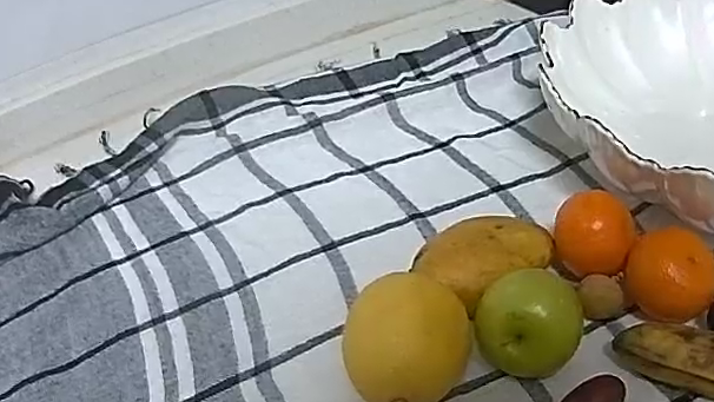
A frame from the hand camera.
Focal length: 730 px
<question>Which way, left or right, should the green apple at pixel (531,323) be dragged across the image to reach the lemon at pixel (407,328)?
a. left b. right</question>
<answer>a</answer>
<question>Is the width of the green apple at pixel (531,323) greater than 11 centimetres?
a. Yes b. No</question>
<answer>b</answer>
